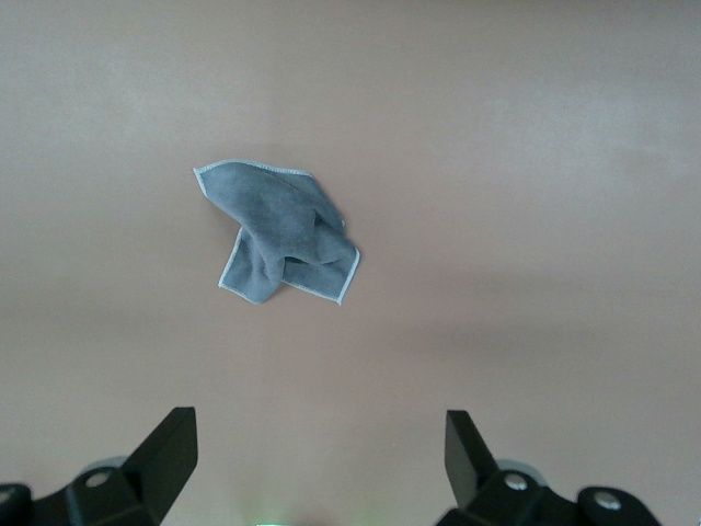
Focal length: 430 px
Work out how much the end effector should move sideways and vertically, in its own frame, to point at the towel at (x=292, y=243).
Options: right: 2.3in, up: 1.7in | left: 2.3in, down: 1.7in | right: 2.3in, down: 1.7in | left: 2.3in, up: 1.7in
left: 2.3in, up: 1.7in
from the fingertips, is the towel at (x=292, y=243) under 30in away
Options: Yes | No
Yes
